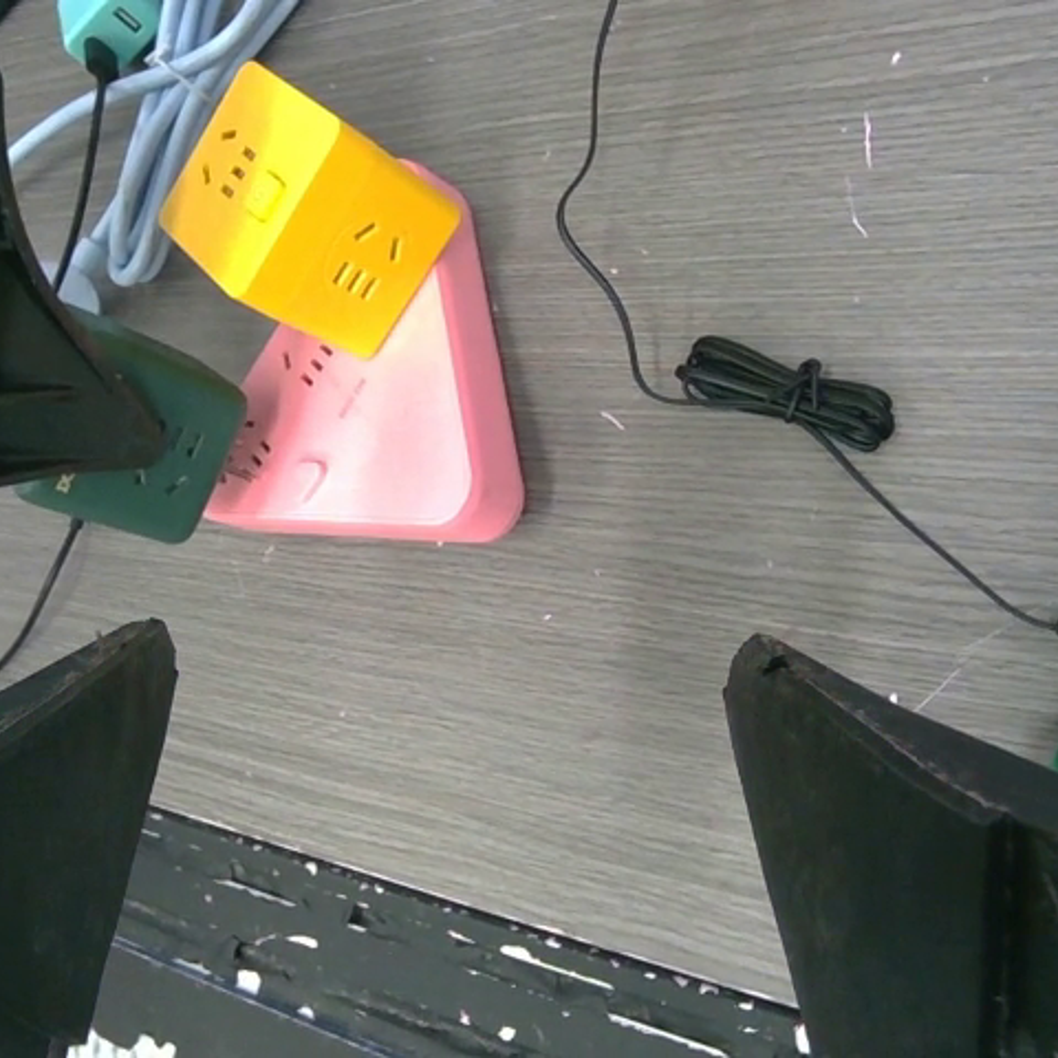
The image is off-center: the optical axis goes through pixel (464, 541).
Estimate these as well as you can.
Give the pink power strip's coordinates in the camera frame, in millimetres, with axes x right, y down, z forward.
(-29, -32, 313)

